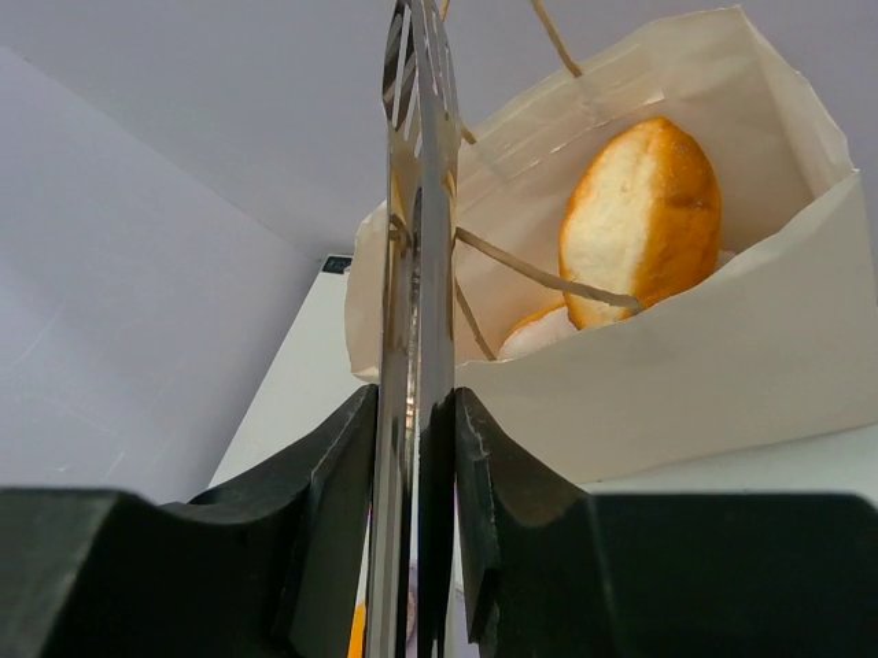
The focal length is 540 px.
the open paper bag located at (686, 370) separation from fingertips ... 20.9 centimetres
